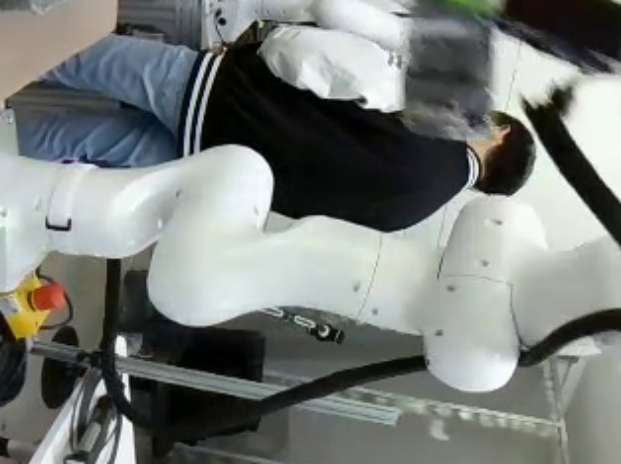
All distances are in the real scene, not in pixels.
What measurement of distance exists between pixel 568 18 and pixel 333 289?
1.633 ft

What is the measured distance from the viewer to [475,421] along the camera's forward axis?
3.59m

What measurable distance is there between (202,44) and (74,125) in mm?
408

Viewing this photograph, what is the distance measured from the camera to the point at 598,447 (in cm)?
332.1

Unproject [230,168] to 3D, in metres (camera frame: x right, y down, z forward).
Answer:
(-0.095, -0.077, 0.856)

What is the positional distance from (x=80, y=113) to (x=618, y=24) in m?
1.58

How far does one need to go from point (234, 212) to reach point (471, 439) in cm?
303.2

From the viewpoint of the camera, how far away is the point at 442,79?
0.36 m

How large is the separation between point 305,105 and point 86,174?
743 mm

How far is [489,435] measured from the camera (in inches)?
138.95

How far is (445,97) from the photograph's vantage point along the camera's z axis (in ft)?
1.20

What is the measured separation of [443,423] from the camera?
11.683 feet

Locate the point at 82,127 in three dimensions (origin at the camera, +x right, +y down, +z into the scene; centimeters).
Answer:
(-54.1, -26.0, 165.2)

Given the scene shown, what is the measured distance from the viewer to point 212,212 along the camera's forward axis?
0.79 m

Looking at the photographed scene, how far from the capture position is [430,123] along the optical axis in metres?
0.38

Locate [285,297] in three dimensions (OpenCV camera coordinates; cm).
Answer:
(-2.7, 7.1, 77.9)

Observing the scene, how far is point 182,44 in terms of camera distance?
1853 mm
